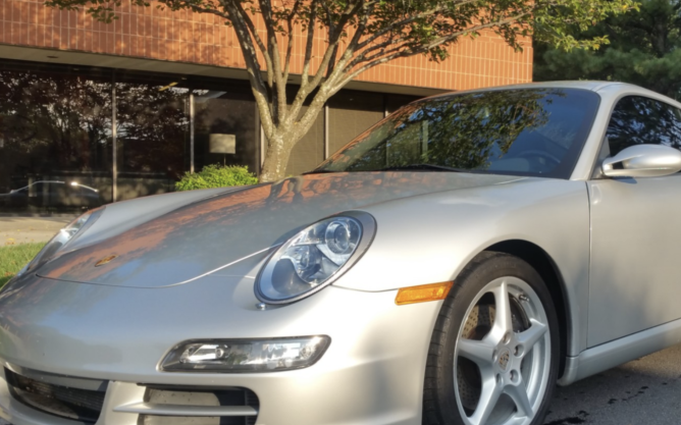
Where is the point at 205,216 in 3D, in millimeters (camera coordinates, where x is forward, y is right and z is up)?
(3247, -520, -16)

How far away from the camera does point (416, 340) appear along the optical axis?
253cm

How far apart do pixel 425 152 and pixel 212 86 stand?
13.0 meters

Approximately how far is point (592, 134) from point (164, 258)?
186 centimetres

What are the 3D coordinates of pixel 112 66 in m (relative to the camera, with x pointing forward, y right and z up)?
(14.89, -3.99, 2.56)

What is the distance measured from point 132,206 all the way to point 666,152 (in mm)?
2361

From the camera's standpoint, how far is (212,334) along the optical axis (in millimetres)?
2386

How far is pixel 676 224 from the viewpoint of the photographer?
3.62 meters

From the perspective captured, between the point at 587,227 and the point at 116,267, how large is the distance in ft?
5.74

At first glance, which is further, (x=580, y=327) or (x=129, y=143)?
(x=129, y=143)

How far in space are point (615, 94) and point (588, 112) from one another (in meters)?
0.26

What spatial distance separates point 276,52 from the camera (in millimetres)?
8851

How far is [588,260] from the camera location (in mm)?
3166

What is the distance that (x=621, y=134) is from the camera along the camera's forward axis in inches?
146

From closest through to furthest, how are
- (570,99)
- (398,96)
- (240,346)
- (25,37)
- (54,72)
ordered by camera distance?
1. (240,346)
2. (570,99)
3. (25,37)
4. (54,72)
5. (398,96)

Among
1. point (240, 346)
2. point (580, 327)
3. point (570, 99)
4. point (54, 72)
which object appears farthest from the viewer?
point (54, 72)

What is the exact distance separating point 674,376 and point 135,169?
12.9 metres

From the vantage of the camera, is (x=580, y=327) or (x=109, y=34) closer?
(x=580, y=327)

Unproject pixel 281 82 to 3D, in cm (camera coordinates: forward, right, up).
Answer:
(877, -61, 137)

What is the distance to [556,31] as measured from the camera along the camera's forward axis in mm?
9449

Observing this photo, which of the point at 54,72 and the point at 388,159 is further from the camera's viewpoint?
the point at 54,72

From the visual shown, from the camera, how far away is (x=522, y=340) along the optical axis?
294 centimetres

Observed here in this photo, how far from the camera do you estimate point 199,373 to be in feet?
7.76
